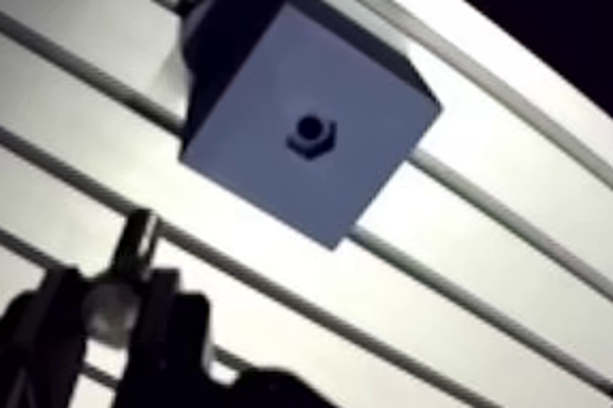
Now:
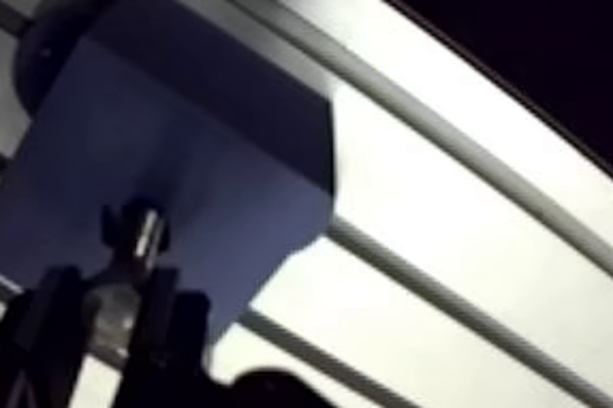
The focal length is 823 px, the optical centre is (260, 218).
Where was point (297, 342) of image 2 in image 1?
[377, 247]
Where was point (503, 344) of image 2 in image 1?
[528, 241]
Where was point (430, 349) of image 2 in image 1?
[477, 245]
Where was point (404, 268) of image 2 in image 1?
[457, 183]
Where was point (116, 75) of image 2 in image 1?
[308, 30]
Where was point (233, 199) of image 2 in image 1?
[381, 113]
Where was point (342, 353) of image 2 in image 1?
[413, 252]
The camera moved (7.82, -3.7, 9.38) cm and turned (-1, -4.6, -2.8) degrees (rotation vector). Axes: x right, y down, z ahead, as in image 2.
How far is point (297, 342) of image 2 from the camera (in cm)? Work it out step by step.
In image 1: (377, 247)
Lens distortion: small
With the camera's turn undone = (377, 247) rotated by (1, 4.6, 2.8) degrees = (444, 240)
Parallax in x = 444 - 297 = 147 px
Pixels from centre = 444 - 260 = 184 px
Depth = (focal length × move right - pixels from centre × move ahead) / parallax = (823 × 7.82 - 184 × 9.38) / 147 = (6435.86 - 1725.92) / 147 = 4709.94 / 147 = 32.0 cm
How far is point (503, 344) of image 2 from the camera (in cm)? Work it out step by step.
In image 1: (528, 241)
Lens distortion: too large to triangulate
Depth ≈ 31.1 cm
